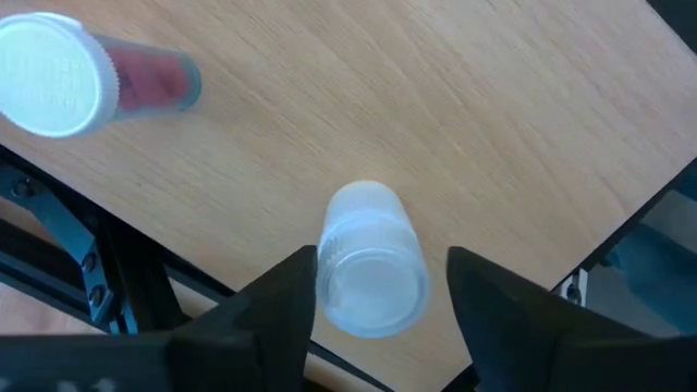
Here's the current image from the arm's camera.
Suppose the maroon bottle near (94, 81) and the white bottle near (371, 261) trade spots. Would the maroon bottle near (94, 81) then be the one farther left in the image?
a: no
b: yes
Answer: a: no
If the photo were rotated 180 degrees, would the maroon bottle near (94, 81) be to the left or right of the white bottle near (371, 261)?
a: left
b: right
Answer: b: right
